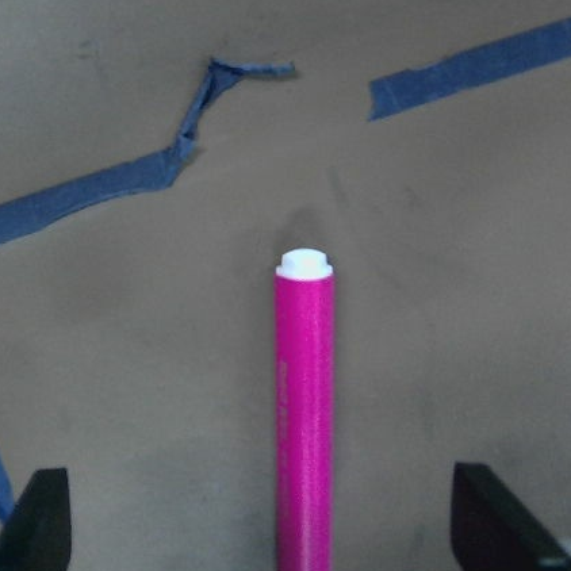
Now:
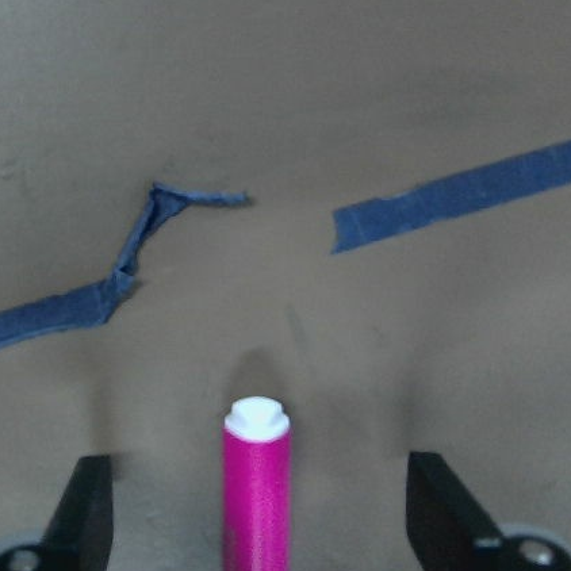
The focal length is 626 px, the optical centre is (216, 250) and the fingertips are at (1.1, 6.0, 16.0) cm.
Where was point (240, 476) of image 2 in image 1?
[291, 312]
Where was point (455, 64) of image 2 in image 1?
out of view
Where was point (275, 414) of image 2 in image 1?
[321, 260]
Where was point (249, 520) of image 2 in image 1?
[299, 350]
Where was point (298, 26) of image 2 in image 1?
out of view
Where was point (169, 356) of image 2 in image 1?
[226, 215]
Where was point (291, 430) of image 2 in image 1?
[334, 277]
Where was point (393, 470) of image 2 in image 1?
[424, 317]
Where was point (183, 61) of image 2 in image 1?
out of view
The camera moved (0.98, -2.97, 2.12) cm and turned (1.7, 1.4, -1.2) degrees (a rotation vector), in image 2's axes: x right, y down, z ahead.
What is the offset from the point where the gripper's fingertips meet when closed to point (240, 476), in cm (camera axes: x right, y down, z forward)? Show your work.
In image 1: (291, 312)
Lens distortion: small
With the camera's turn undone = (291, 312) rotated by (-1.7, -1.4, 1.2) degrees = (274, 332)
Shift in y = 332 - 476 = -144 px
Pixels from centre = 332 - 250 = 82 px
Depth = (focal length * move down - pixels from centre * move ahead) / shift = (626 * (-2.97) - 82 * 2.12) / (-144) = (-1859.22 - 173.84) / (-144) = -2033.06 / (-144) = 14.1 cm
Right of the camera = (x - centre x) * depth / focal length = (240 - 216) * 14.1 / 626 = 0.5 cm
Down from the camera = (y - centre y) * depth / focal length = (476 - 250) * 14.1 / 626 = 5.1 cm
From the fingertips = (right, down, depth) - fingertips = (0.5, 5.1, 14.1) - (1.1, 6.0, 16.0) = (-0.6, -0.9, -1.9) cm
Would closing now pinch that exact spot? maybe
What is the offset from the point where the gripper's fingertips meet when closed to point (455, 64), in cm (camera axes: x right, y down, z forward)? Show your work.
In image 1: out of view, so can't triangulate
Depth by eye: about 14.4 cm
Right of the camera = (x - centre x) * depth / focal length = (455 - 216) * 14.4 / 626 = 5.5 cm
Down from the camera = (y - centre y) * depth / focal length = (64 - 250) * 14.4 / 626 = -4.3 cm
From the fingertips = (right, down, depth) - fingertips = (5.5, -4.3, 14.4) - (1.1, 6.0, 16.0) = (4.4, -10.3, -1.6) cm
Would closing now pinch that exact spot? no
